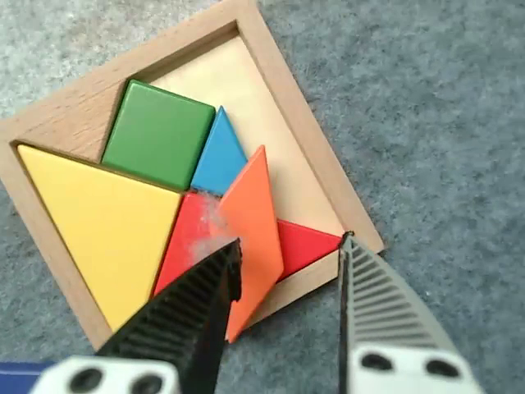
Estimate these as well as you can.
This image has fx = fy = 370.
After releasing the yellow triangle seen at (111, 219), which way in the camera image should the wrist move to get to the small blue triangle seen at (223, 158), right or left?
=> Right.
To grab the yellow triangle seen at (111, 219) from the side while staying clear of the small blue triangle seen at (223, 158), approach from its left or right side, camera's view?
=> Left.
